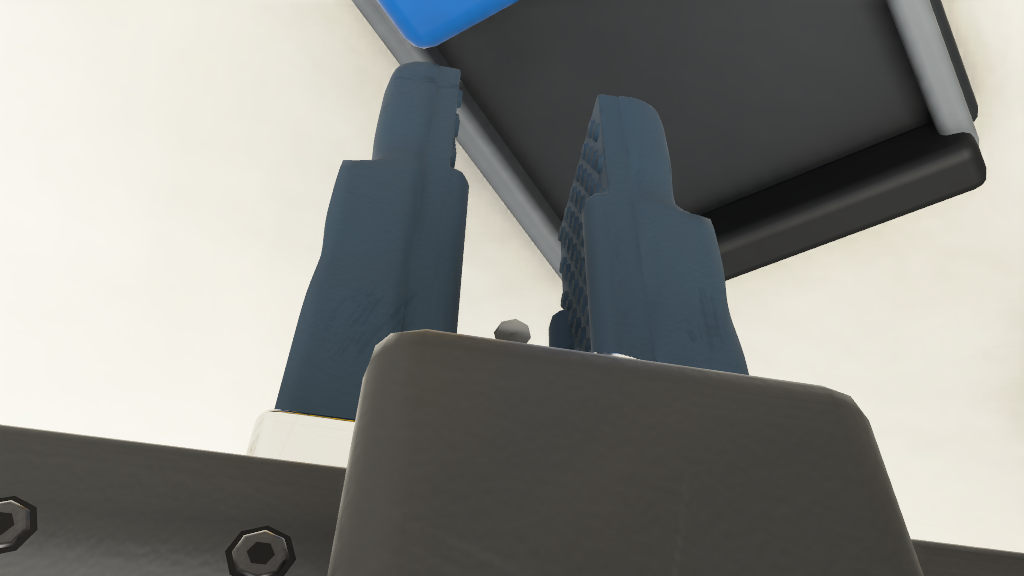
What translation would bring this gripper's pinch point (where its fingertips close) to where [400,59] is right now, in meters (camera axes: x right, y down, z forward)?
(-0.027, -0.033, 0.074)

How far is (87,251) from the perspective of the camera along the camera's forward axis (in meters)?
0.310

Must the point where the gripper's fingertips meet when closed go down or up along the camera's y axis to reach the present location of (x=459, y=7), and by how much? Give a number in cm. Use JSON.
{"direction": "up", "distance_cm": 3.7}

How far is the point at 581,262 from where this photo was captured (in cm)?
13.8

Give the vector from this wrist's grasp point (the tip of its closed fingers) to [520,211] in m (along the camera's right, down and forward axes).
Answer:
(0.002, 0.001, 0.101)

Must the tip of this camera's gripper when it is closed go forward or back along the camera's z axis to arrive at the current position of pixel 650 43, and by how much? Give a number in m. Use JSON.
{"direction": "forward", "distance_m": 0.077}

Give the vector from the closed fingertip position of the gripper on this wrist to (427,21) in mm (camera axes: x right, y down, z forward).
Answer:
(-18, -35, 48)

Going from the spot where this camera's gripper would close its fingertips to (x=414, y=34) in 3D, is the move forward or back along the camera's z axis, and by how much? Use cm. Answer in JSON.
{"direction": "forward", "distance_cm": 5.1}

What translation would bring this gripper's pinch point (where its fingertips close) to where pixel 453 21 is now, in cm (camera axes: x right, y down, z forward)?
(-1.3, -3.5, 4.8)

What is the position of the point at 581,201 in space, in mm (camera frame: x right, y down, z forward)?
(11, -13, 146)

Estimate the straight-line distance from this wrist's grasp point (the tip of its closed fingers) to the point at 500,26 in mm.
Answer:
88

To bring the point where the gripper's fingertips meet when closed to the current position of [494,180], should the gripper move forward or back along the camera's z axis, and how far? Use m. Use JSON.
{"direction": "forward", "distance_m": 0.095}

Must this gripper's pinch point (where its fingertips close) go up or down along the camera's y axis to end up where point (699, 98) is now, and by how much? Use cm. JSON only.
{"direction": "up", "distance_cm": 2.6}

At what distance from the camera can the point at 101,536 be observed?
6.6cm

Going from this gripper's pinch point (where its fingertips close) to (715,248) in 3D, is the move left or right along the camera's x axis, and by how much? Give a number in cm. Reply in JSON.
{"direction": "right", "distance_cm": 2.6}

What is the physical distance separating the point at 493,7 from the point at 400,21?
21 mm

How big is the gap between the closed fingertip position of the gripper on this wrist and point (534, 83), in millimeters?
92

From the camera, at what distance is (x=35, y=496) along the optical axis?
6.8 centimetres
